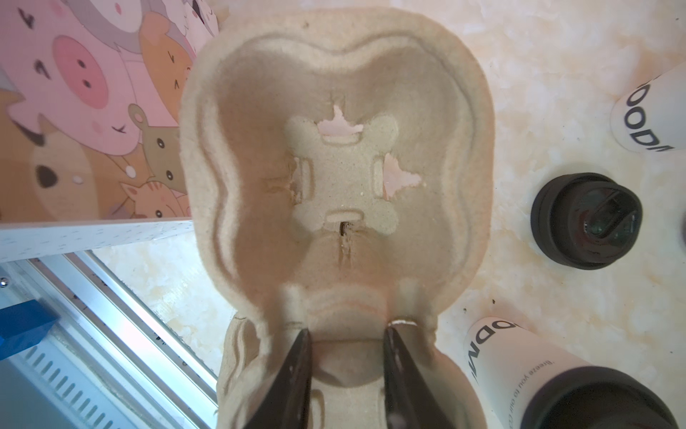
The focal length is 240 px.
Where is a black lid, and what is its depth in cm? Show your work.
Location: (587, 213)
Edges: (573, 267), (596, 174)
Size in the image = sqrt((596 - 573)^2 + (267 - 174)^2) = 96 px
Actual size: about 8.8 cm
Depth = focal length * actual size / size in the image = 240 * 8.8 / 96 = 22.0 cm
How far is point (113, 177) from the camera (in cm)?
10.3
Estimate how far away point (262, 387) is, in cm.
8.6
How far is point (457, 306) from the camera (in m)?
0.252
